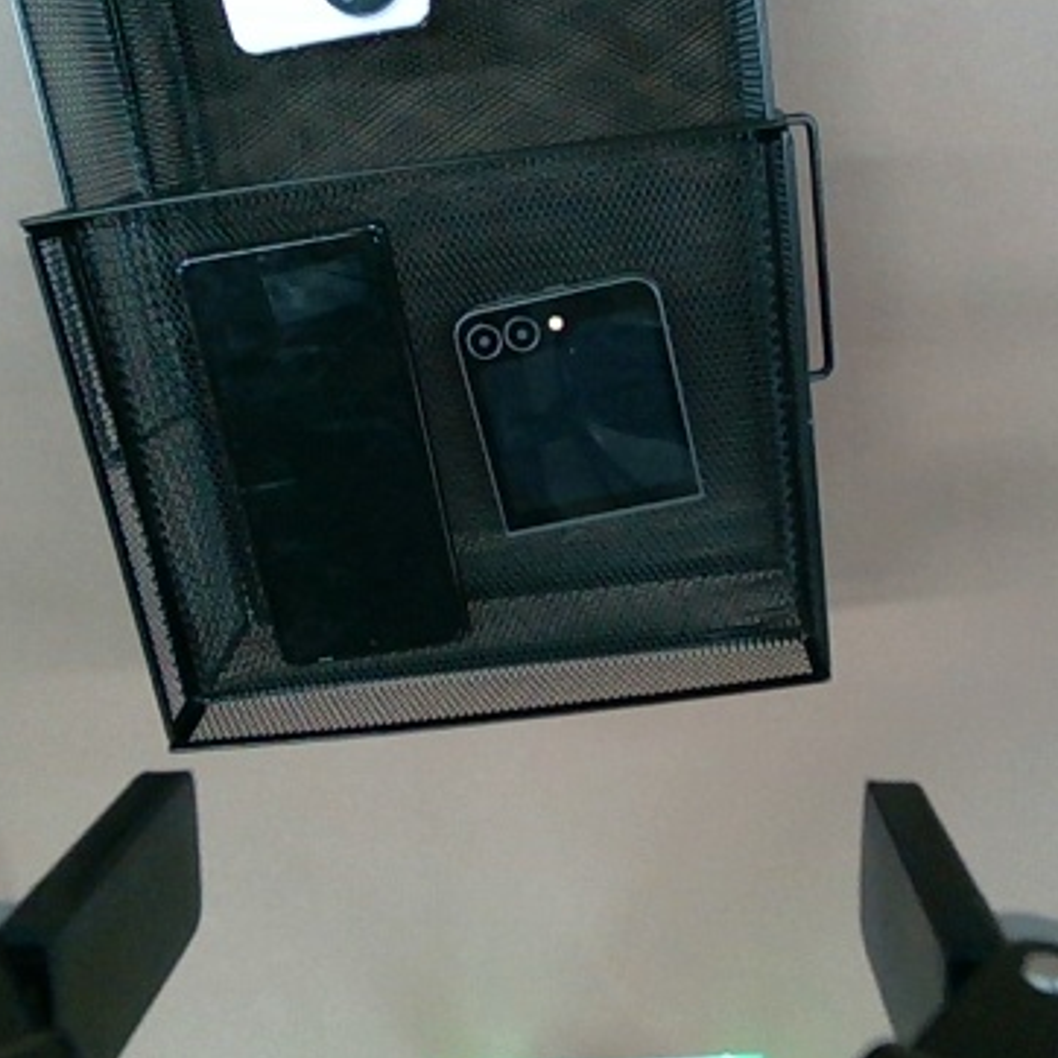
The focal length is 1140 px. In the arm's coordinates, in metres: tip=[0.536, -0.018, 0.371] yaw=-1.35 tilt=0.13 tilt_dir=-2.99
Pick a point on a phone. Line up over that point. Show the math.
Phone: at (299, 320)
Spot straight below the gripper: (582, 401)
Gap right in the image ≈ -0.097 m
Gap up in the image ≈ 0.028 m
Image right, in the arm's axes = (cos(yaw), sin(yaw)) = (cos(-1.35), sin(-1.35)) = (0.219, -0.976)
Image up, in the arm's axes = (-sin(yaw), cos(yaw)) = (0.976, 0.219)
Move = gap right · image right + gap up · image up = -0.097 · (0.219, -0.976) + 0.028 · (0.976, 0.219) = (0.006, 0.101) m
New position = tip + move = (0.536, -0.018) + (0.006, 0.101) = (0.542, 0.083) m
Length of the move = √(0.006² + 0.101²) = 0.101 m
Lined up to begin with (within 0.02 m)? 0.101 ≥ 0.02, so no
